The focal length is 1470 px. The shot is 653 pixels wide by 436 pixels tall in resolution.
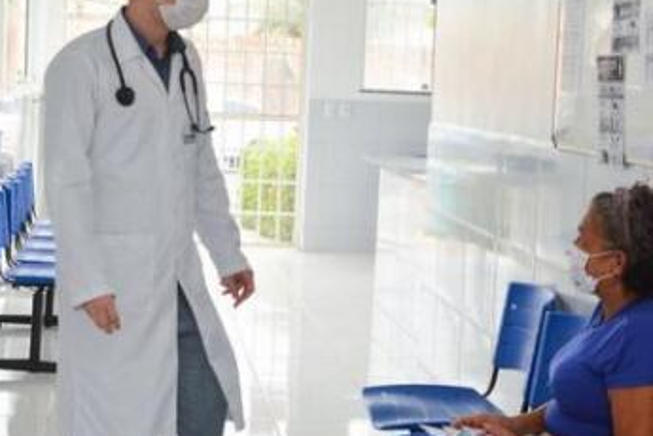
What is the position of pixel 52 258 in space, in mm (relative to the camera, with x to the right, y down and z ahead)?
(-1320, 196, 6999)

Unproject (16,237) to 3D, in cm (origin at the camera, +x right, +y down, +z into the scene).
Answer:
(-157, 10, 735)

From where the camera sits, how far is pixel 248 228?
40.6 feet

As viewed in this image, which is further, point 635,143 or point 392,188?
point 392,188

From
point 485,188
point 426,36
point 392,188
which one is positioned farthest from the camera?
point 426,36

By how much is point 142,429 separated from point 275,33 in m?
9.25

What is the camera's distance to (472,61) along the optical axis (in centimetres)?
488

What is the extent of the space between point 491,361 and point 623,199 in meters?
1.71

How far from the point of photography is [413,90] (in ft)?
39.2

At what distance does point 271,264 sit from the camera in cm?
1103

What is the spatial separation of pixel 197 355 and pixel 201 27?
9110 millimetres

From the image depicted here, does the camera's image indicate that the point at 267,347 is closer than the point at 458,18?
No

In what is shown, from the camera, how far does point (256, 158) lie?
12.4 meters

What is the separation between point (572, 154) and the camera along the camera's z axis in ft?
11.9

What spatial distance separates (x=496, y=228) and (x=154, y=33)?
1.48 metres

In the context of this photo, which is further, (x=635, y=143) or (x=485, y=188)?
(x=485, y=188)

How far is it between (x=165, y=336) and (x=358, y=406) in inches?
116

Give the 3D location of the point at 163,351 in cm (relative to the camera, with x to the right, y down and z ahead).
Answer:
(-36, 30, 327)

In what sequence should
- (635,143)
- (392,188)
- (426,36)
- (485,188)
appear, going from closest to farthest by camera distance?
(635,143), (485,188), (392,188), (426,36)

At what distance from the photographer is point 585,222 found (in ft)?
8.99

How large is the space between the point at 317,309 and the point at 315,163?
3152 mm

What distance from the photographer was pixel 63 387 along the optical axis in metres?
3.30

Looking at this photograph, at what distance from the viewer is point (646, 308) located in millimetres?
2603
